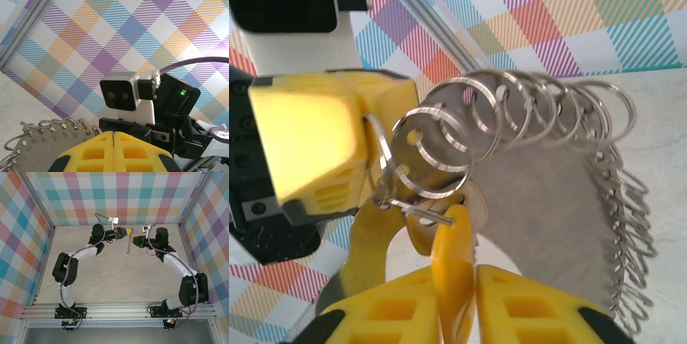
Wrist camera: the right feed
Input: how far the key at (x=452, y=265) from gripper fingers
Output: 23 millimetres
